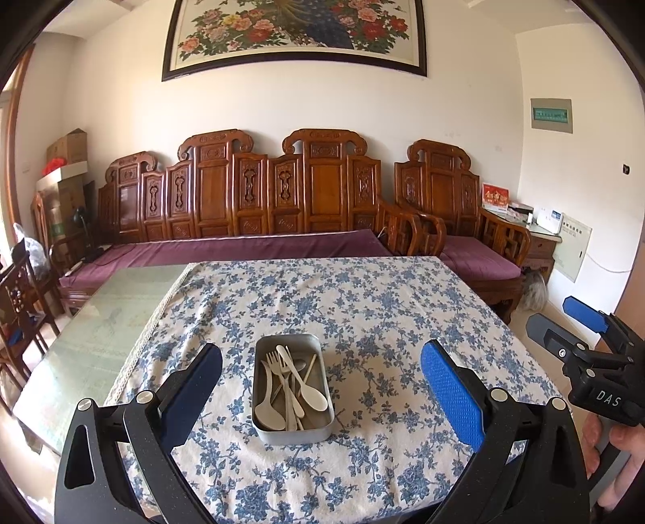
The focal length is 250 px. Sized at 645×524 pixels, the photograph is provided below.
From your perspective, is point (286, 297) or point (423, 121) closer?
point (286, 297)

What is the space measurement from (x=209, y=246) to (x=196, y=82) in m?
1.143

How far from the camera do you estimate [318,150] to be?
4.560 feet

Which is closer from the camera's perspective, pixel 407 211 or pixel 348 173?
pixel 407 211

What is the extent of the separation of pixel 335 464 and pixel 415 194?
5.193 feet

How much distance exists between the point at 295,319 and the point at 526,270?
5.654 feet

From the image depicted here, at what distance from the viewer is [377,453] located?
305mm

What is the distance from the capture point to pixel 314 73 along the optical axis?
119.1 centimetres

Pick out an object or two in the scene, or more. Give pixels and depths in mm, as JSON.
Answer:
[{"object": "metal box", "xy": [293, 389], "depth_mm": 408}, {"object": "flowery tablecloth", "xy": [363, 306], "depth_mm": 656}]

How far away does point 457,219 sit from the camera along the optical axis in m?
1.555

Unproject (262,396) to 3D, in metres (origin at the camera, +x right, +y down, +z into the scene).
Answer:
(-0.107, 0.218, 0.397)

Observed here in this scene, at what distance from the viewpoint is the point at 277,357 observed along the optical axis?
0.459m

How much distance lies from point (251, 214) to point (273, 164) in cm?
33.6

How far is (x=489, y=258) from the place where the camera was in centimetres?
119.7

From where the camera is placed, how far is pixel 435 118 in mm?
1354

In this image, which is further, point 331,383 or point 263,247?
point 263,247

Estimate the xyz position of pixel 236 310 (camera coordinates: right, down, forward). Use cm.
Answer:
(-22.8, 9.6, 62.7)

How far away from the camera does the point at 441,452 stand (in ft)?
0.953
